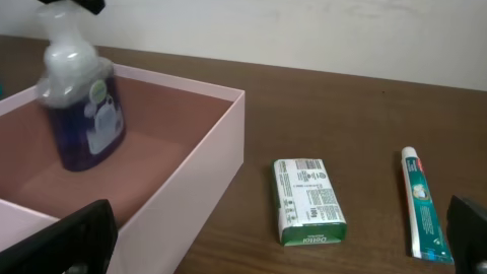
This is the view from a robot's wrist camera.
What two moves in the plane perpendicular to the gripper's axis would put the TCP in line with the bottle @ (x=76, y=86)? 181 mm left, then 44 mm down
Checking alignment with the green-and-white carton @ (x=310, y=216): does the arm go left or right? right
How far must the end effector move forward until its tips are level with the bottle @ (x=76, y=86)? 203 mm
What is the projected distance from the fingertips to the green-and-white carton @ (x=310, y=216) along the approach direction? 142 mm
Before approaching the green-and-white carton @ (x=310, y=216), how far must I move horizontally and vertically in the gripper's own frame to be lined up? 31 mm right, then 138 mm down
